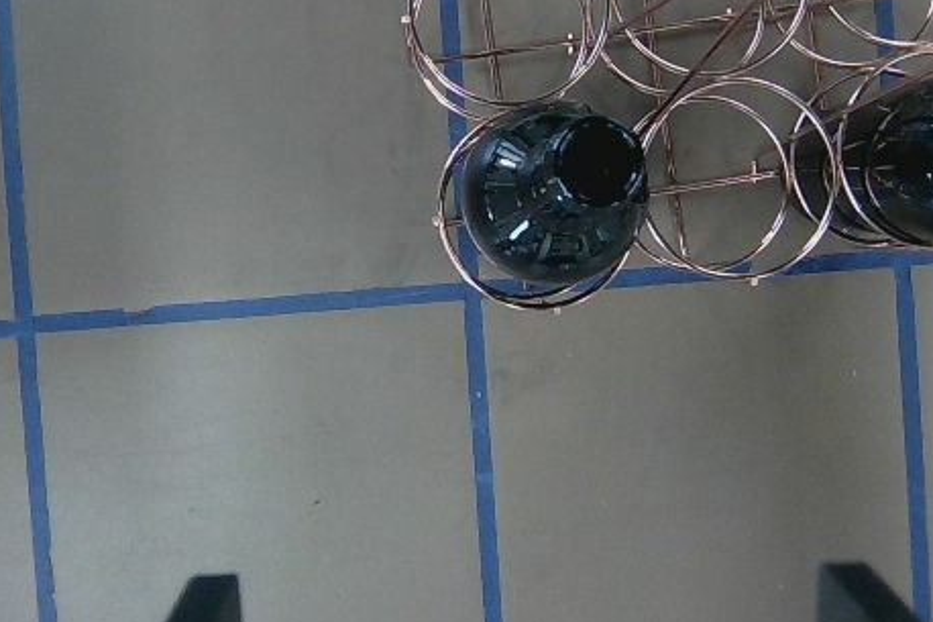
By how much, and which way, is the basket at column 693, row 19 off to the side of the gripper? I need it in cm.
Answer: right by 11.9 centimetres
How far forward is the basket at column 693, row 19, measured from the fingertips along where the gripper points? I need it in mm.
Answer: 370 millimetres
